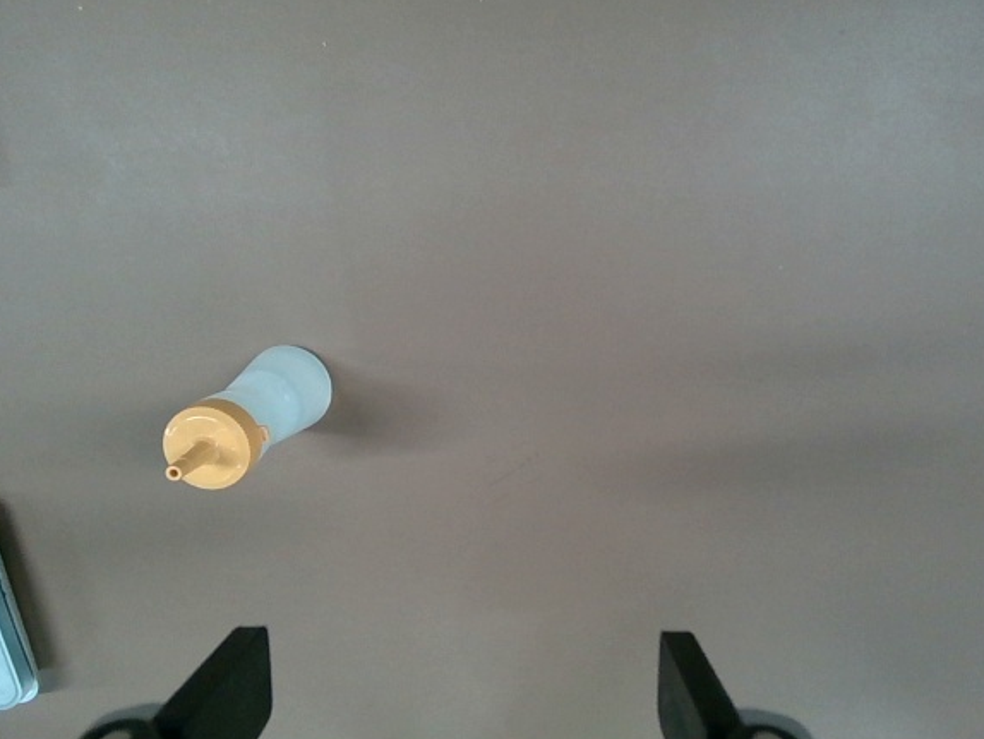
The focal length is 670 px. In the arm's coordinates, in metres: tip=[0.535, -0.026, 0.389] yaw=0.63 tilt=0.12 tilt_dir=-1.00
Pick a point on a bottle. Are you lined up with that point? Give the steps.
Bottle: pixel (249, 419)
Spot straight below the gripper: (498, 366)
Error right in the picture ≈ -0.149 m
Error up in the picture ≈ -0.006 m
Picture right, in the arm's axes = (cos(yaw), sin(yaw)) = (cos(0.63), sin(0.63)) = (0.808, 0.589)
Picture up, in the arm's axes = (-sin(yaw), cos(yaw)) = (-0.589, 0.808)
Move = error right × picture right + error up × picture up = -0.149 × (0.808, 0.589) + (-0.006) × (-0.589, 0.808) = (-0.117, -0.093) m
Target = tip + move = (0.535, -0.026) + (-0.117, -0.093) = (0.418, -0.119) m
Length of the move = √((-0.117)² + (-0.093)²) = 0.149 m
Lined up (within 0.02 m)? 0.149 ≥ 0.02, so no
